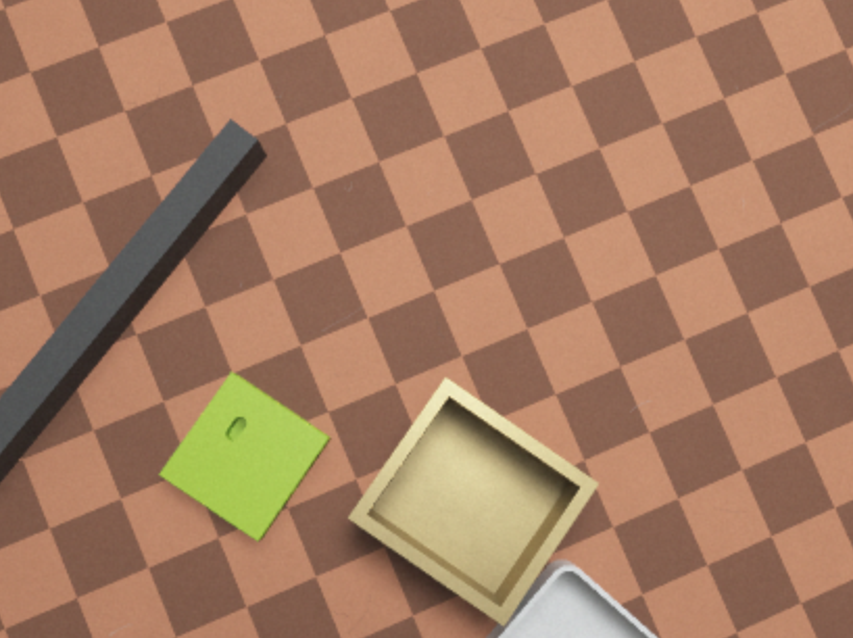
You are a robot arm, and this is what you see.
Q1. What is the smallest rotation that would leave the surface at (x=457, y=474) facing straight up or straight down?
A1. About 0°

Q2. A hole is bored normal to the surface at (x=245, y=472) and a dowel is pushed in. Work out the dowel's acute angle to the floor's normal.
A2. About 0°

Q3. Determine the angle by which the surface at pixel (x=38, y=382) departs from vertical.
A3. About 89°

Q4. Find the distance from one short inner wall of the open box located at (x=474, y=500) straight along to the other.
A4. About 3.0 inches

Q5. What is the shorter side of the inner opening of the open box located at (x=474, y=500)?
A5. About 2.6 inches

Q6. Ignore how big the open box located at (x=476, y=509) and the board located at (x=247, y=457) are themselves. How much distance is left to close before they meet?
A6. About 1.2 inches

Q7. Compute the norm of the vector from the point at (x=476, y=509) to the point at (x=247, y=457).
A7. About 4.6 inches

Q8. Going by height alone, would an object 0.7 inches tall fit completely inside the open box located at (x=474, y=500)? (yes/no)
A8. Yes

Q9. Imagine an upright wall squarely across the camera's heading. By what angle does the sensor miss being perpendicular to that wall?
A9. About 10°

